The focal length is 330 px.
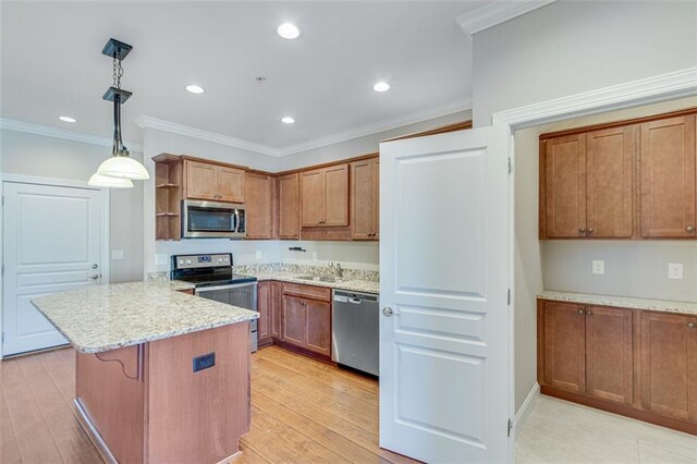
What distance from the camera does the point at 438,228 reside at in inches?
81.4

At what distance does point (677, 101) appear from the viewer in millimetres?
2678

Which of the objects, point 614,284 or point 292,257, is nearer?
point 614,284

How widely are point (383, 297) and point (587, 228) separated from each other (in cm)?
200

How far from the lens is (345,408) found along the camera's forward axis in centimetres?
280

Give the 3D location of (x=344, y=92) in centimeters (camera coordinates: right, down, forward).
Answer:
(-4, -132, 311)

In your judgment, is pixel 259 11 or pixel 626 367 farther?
pixel 626 367

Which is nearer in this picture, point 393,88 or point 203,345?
point 203,345

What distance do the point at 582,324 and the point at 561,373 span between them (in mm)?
484

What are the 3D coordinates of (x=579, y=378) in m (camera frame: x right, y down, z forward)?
(1.98, 1.26, 2.83)

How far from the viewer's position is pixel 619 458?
2172 mm

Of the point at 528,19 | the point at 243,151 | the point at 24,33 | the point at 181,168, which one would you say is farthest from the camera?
the point at 243,151

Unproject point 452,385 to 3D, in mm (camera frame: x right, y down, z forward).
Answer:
(638, 938, 2023)

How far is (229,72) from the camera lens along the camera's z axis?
8.92 feet

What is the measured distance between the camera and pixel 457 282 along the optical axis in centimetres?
200

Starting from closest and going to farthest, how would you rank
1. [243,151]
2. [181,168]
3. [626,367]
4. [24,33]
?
[24,33] < [626,367] < [181,168] < [243,151]

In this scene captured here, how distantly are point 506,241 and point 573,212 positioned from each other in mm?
1580

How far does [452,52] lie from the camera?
7.98ft

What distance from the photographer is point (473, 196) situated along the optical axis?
1950mm

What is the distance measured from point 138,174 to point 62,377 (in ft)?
8.63

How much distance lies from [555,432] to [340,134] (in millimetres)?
3799

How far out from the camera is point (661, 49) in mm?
1490

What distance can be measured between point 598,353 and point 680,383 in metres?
0.49
